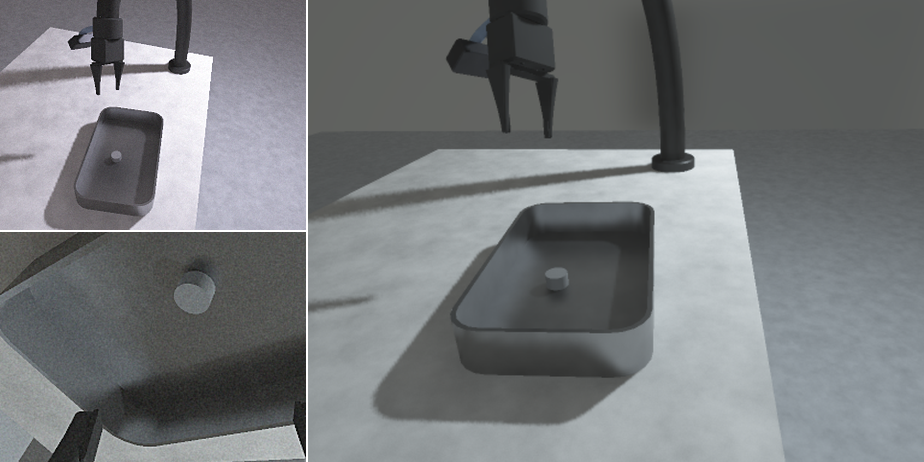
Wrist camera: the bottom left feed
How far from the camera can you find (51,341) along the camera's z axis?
0.38m

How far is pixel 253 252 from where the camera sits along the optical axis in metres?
0.26

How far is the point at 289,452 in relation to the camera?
409mm

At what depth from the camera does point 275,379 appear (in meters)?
0.34

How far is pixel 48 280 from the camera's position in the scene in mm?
350

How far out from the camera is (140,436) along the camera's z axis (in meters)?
0.40

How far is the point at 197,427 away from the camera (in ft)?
1.19
